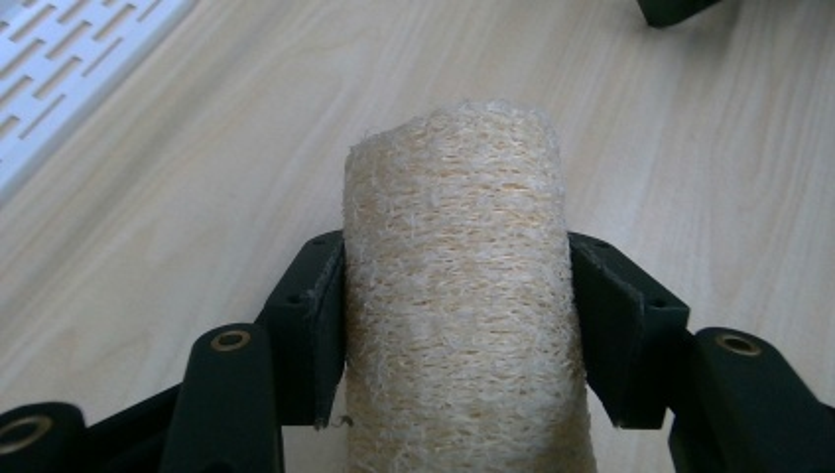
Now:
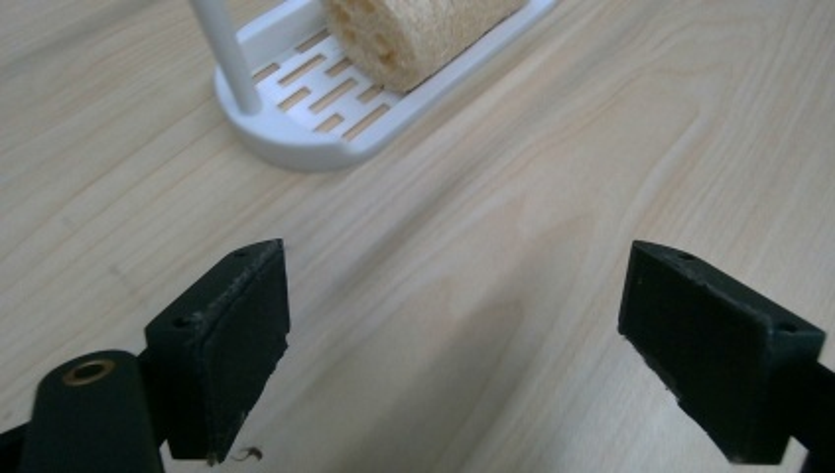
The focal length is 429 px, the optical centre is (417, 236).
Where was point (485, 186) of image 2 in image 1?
[114, 222]
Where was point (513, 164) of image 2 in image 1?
[144, 191]
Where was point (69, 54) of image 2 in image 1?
out of view
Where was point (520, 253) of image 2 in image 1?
[150, 282]
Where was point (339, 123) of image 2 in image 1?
out of view
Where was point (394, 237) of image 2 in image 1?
[14, 302]
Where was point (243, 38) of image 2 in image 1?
out of view
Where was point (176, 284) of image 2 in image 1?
out of view
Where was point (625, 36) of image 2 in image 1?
[270, 20]
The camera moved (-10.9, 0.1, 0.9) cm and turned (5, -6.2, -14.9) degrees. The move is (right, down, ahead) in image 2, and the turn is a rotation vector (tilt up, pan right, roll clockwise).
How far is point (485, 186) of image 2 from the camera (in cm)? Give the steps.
In image 1: (114, 222)
Lens distortion: small
With the camera's turn undone = (114, 222) rotated by (-5, 6.2, 14.9) degrees = (188, 192)
Shift in x = 188 - 485 = -297 px
Pixels from centre = 188 - 417 = -229 px
Depth = (focal length * move right - pixels from centre * move ahead) / shift = (429 * (-10.9) - (-229) * 0.9) / (-297) = (-4676.1 - (-206.1)) / (-297) = -4470 / (-297) = 15.1 cm
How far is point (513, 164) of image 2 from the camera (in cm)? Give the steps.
In image 1: (144, 191)
Lens distortion: small
With the camera's turn undone = (144, 191) rotated by (-5, 6.2, 14.9) degrees = (222, 172)
Shift in x = 222 - 513 = -291 px
Pixels from centre = 222 - 417 = -195 px
Depth = (focal length * move right - pixels from centre * move ahead) / shift = (429 * (-10.9) - (-195) * 0.9) / (-291) = (-4676.1 - (-175.5)) / (-291) = -4500.6 / (-291) = 15.5 cm
